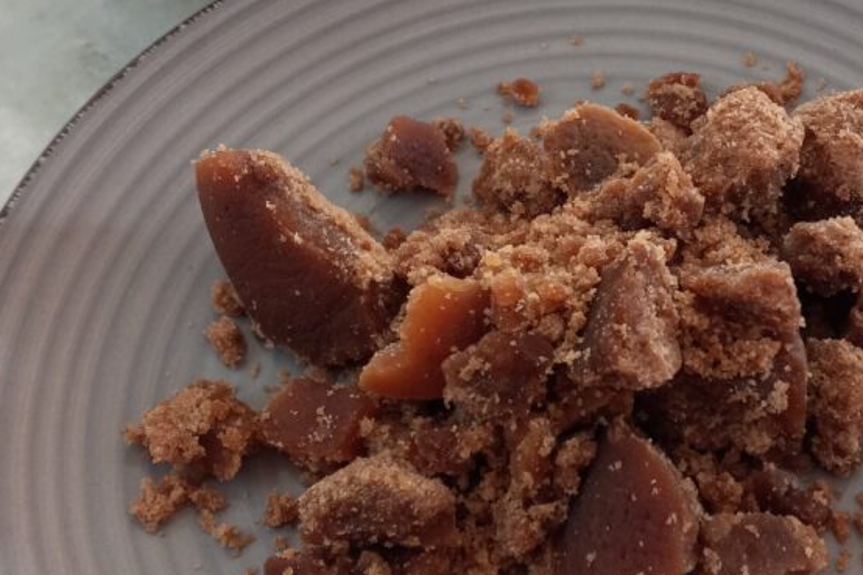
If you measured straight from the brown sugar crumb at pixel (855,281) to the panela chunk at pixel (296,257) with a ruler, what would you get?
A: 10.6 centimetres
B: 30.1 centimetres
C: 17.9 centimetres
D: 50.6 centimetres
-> A
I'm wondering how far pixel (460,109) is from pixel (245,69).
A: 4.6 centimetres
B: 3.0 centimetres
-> A
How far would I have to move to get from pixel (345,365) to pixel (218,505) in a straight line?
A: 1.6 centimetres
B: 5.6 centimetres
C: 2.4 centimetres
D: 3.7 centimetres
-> D
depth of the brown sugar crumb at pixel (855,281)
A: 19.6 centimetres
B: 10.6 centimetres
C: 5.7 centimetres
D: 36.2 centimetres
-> D
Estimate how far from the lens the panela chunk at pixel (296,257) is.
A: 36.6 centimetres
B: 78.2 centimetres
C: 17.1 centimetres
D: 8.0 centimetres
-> A
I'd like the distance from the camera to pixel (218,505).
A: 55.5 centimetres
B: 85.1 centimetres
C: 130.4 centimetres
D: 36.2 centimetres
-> D
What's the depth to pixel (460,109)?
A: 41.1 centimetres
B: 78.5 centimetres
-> A
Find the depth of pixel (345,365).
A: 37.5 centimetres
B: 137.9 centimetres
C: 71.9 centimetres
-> A
